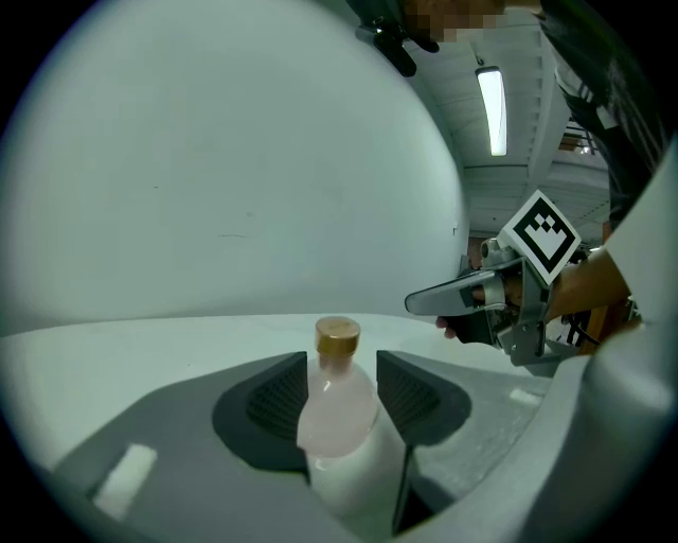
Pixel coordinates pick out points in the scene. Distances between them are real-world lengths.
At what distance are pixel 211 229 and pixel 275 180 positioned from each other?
0.566ft

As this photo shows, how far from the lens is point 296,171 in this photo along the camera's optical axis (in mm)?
343

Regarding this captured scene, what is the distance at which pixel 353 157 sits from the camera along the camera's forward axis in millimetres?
451

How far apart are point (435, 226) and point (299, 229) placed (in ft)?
3.505

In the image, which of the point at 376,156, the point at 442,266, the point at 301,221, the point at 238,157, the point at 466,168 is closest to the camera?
the point at 238,157

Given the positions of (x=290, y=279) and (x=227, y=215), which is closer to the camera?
(x=227, y=215)

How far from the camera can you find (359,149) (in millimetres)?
461

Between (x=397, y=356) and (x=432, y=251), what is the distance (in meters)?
1.180

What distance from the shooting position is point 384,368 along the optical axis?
8.5 cm

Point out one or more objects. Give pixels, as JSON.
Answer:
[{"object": "bottle", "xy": [337, 404]}]

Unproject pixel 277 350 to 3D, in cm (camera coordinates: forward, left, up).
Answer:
(21.6, 9.3, -12.0)

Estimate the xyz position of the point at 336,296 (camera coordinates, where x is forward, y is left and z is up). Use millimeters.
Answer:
(495, 9, -81)

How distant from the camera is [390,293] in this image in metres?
0.722

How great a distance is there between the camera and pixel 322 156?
1.248 feet

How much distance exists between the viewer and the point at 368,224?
0.545 metres

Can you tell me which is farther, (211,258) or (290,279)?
(290,279)

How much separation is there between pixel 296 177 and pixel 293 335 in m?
0.349

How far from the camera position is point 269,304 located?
1.164 ft
